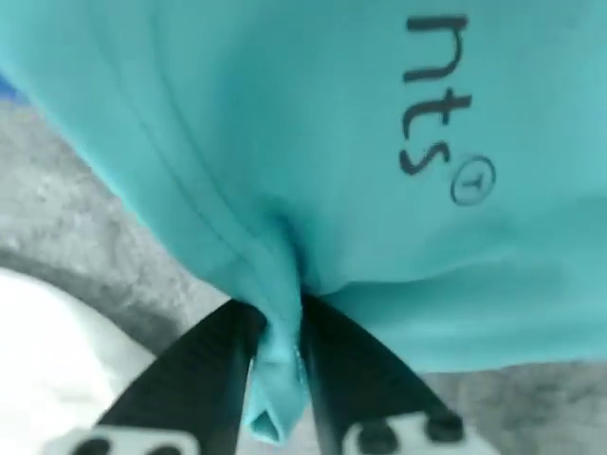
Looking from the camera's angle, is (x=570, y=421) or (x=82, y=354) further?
(x=570, y=421)

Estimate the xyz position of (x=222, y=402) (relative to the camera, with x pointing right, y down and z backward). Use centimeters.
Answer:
(-1.6, 3.5, -8.6)

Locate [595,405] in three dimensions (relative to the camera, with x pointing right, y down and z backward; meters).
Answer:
(0.108, 0.065, -0.158)

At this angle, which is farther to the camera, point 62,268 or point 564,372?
point 564,372

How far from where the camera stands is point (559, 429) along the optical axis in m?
0.164

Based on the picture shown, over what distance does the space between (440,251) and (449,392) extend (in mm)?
65

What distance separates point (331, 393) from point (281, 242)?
0.119ft

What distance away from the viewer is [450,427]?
7.7 centimetres

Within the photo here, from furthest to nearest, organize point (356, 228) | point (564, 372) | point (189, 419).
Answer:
point (564, 372), point (356, 228), point (189, 419)

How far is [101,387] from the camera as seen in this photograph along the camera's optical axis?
128 mm

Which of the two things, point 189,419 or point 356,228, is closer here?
point 189,419

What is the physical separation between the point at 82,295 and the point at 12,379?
0.123 ft

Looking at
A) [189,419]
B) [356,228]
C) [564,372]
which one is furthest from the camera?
[564,372]

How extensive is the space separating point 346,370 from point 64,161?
0.080 metres

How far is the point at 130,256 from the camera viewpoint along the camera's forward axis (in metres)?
0.113

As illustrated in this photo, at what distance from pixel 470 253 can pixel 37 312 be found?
116mm

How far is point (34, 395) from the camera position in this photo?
128mm

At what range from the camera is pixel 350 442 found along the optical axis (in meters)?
0.075

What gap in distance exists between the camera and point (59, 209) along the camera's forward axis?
105 millimetres

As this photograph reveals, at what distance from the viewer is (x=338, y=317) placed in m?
0.113

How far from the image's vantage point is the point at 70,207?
105 mm

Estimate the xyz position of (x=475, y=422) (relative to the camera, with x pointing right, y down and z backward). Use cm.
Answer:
(6.4, 7.1, -15.9)

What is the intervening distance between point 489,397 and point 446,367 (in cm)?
3.9
